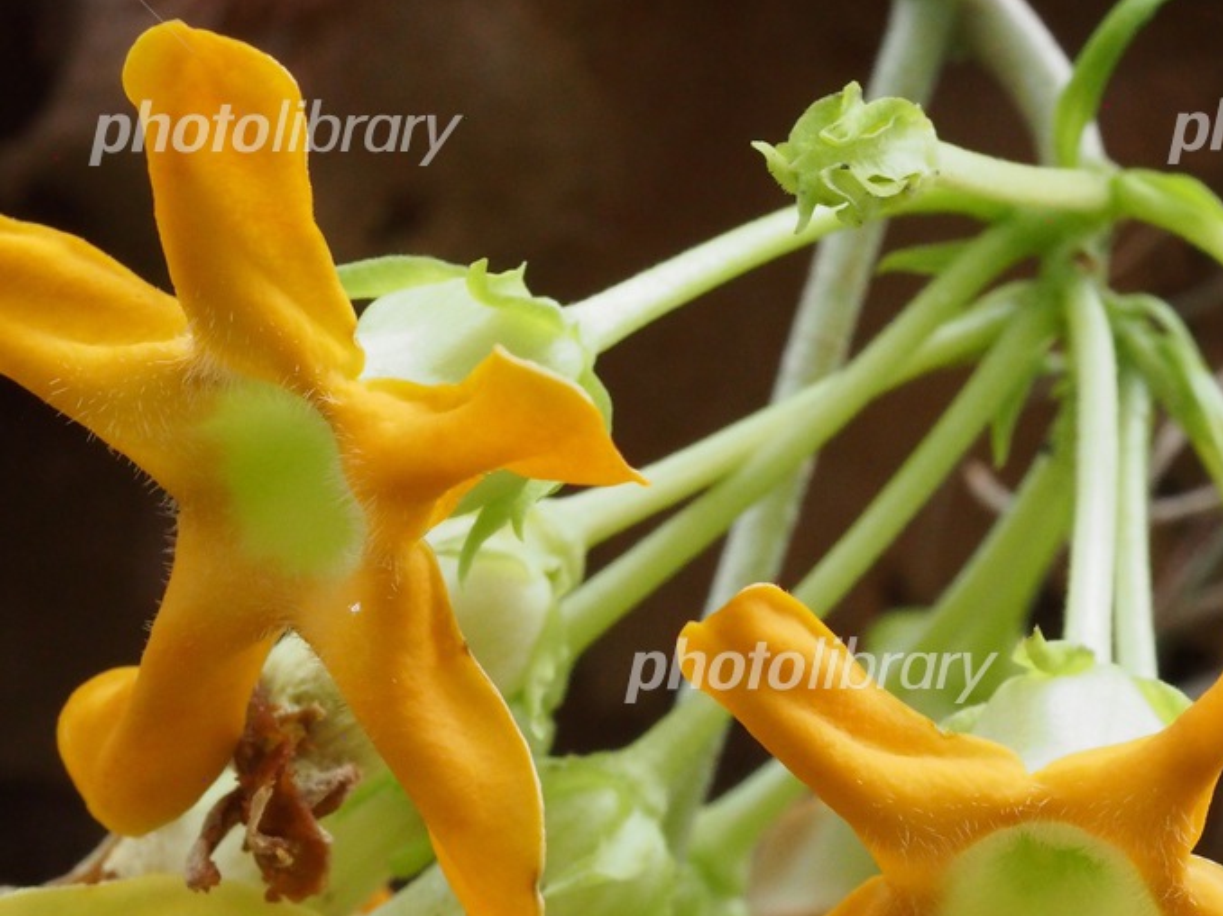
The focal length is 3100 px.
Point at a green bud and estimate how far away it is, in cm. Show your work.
Position in the image: (459, 323)
Opposite edges: (347, 291), (588, 350)
Size in the image = sqrt((588 - 347)^2 + (350 - 291)^2) = 248 px
Actual size ≈ 1.1 cm
Depth = focal length * actual size / size in the image = 3100 * 1.1 / 248 = 13.8 cm
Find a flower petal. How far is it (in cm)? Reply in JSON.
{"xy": [441, 743], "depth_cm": 12.1}
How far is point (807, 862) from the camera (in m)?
0.192
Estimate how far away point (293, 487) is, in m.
0.129
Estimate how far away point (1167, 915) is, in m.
0.123
